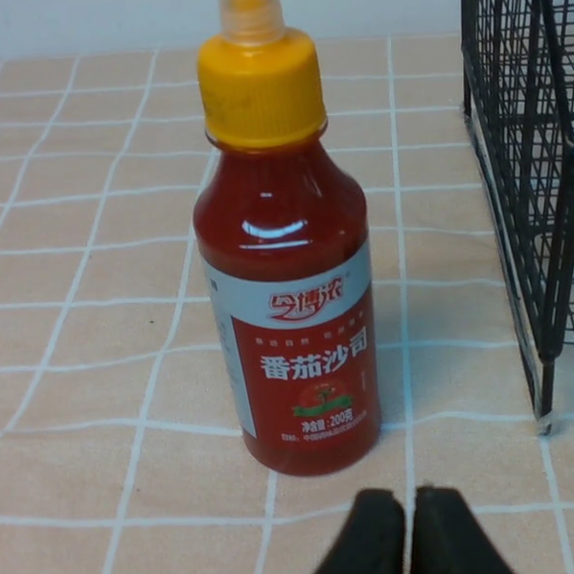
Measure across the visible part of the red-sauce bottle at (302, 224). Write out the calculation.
Physical span ≈ 4.9 cm
Opposite edges: (196, 235), (366, 218)
Span in the image = √((366 − 196)² + (235 − 218)²) = 171 px
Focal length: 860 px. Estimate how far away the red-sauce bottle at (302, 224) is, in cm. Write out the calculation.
Distance from the camera = focal length × physical span / span in the image = 860 × 4.9 / 171 = 24.6 cm
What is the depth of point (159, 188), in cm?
44.5
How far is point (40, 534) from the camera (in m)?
0.285
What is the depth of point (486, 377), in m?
0.339
